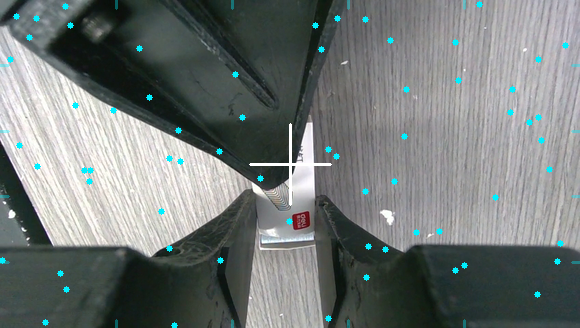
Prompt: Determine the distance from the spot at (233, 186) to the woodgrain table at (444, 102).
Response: around 11.0 cm

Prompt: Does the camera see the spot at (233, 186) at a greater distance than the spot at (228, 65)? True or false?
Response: true

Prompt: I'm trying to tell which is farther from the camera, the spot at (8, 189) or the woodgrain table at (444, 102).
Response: the spot at (8, 189)

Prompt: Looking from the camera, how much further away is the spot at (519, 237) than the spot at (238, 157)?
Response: around 6.7 cm

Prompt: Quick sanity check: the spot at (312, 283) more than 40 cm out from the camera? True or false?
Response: false

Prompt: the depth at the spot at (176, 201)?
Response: around 15.7 cm

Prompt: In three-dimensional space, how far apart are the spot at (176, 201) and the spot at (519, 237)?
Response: around 18.9 cm

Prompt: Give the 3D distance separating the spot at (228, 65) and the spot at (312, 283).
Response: around 14.3 cm

